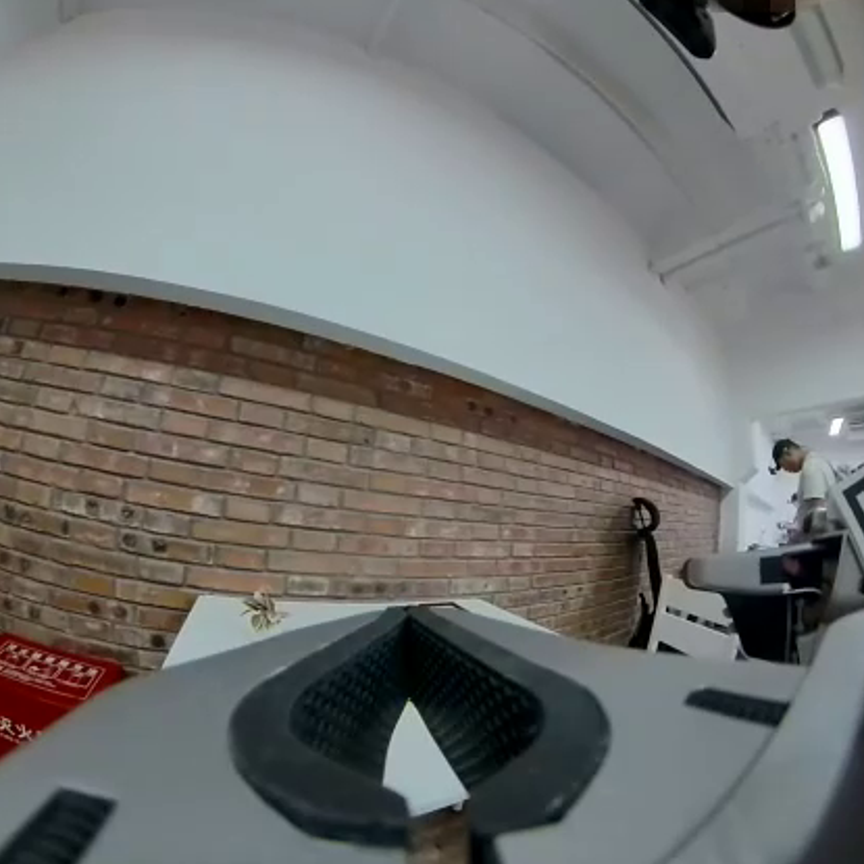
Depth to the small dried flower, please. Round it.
~48cm
